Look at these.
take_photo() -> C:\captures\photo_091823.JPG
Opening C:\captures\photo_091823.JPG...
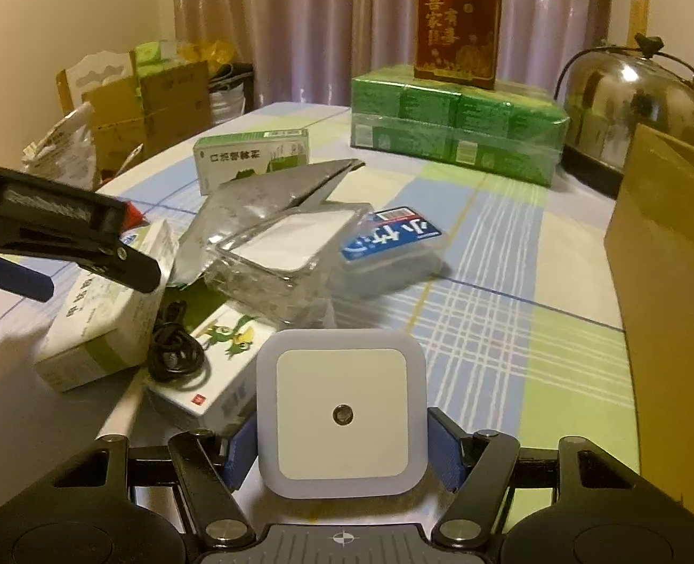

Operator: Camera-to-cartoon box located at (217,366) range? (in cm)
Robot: 16.7 centimeters
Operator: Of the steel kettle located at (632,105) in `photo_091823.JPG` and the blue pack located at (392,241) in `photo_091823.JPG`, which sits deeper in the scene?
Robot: the steel kettle
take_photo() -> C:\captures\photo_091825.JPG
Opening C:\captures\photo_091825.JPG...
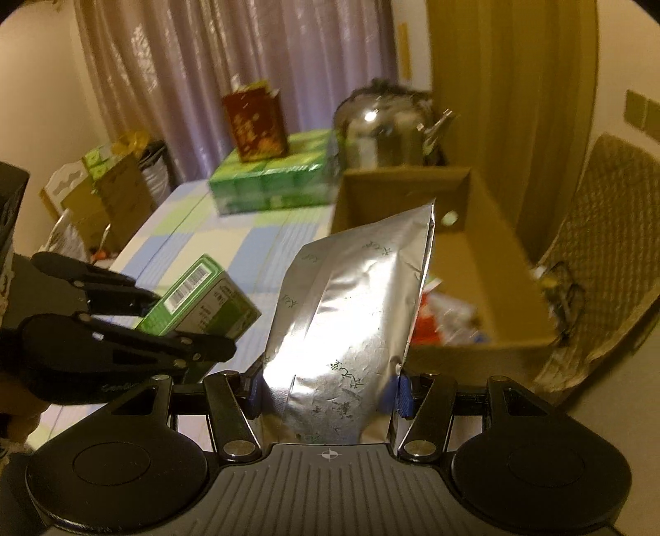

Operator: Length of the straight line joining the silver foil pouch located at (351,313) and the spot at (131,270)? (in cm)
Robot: 62.9 centimeters
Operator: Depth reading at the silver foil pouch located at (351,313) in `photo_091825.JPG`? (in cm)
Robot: 10.8 centimeters
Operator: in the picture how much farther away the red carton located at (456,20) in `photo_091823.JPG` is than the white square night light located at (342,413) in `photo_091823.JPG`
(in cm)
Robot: 27.6 centimeters
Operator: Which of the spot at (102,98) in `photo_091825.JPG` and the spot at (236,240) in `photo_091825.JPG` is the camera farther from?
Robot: the spot at (102,98) in `photo_091825.JPG`
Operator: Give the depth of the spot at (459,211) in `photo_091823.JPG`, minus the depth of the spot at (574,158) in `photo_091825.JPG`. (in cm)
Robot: -25.8 centimeters
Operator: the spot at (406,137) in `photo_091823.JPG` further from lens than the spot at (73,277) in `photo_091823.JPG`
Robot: yes
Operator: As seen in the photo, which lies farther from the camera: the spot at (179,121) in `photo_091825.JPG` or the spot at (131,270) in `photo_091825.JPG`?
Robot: the spot at (179,121) in `photo_091825.JPG`
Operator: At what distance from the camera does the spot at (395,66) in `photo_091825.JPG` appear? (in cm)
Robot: 114.9 centimeters
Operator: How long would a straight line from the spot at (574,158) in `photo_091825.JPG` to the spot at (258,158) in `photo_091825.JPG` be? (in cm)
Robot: 85.5 centimeters
